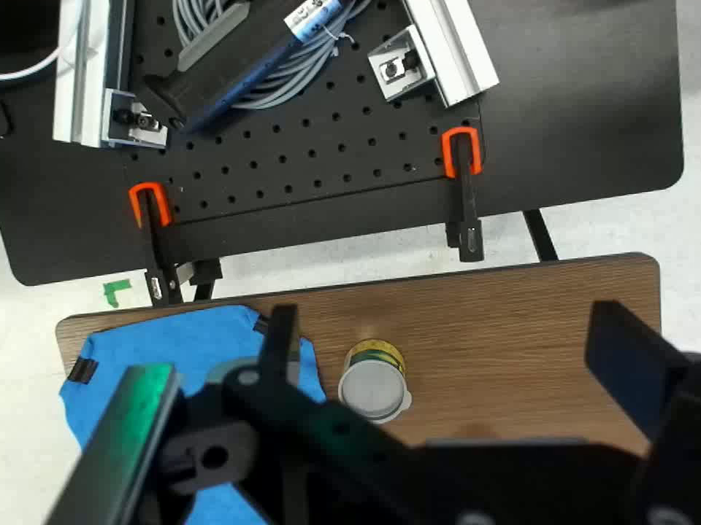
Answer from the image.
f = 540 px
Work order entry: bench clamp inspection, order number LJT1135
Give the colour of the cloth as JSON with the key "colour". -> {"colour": "blue"}
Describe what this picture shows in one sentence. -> A view from above shows a dark gripper over a wood-look table with a blue cloth and a small can, next to a black table holding metal profiles, cables and clamps.
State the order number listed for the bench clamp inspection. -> The order number is LJT1135.
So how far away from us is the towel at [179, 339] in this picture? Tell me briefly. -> About 569 millimeters from the camera.
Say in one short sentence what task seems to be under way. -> A robot gripper seems to be positioned over a table to handle the items on it.
